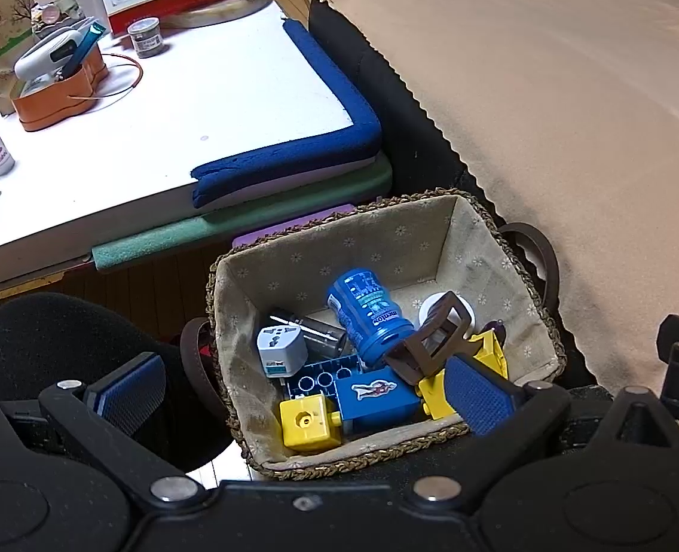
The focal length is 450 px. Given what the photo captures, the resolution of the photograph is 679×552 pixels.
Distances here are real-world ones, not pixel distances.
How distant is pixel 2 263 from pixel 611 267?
59.5cm

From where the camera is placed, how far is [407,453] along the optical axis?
25.7 centimetres

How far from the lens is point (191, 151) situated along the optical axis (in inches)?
18.16

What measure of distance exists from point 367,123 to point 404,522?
0.458m

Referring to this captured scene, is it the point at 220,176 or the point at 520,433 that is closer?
the point at 520,433

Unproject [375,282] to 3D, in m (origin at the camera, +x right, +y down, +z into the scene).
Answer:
(0.030, 0.005, 0.366)

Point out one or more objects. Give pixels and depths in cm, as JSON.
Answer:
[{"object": "orange holder", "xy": [59, 94], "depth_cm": 49.9}, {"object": "small tin", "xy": [143, 36], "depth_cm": 59.7}, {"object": "blue bottle", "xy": [366, 314], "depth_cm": 34.7}, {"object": "white low table", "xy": [183, 102], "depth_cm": 52.5}, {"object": "white plug adapter", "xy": [281, 350], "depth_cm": 32.9}, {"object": "blue brick", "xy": [378, 395], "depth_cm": 29.7}]

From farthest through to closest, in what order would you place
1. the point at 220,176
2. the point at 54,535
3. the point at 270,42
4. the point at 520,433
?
the point at 270,42 → the point at 220,176 → the point at 520,433 → the point at 54,535

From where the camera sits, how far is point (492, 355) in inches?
12.47

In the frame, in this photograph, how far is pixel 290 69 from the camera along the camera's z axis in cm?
56.0

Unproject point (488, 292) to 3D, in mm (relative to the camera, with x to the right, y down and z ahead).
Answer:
(120, 14, 348)

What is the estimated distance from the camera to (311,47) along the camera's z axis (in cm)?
59.0

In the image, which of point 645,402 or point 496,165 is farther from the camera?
point 496,165

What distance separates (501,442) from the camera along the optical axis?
2.84 inches

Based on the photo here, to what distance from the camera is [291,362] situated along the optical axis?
336 mm

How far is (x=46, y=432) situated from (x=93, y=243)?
0.424 m

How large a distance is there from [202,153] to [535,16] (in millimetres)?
481

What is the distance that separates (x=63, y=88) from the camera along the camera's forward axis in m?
0.497
